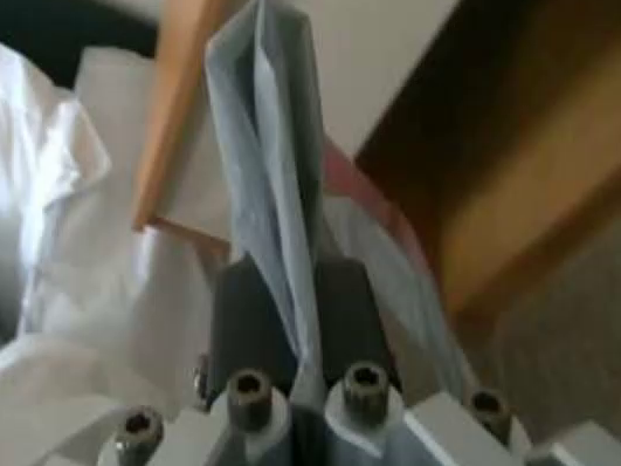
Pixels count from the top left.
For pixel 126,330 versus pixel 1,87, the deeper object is pixel 1,87.
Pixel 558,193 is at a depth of 581 millimetres.
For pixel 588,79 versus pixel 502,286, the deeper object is pixel 502,286.
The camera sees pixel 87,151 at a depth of 631 millimetres.
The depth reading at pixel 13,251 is 674 millimetres.
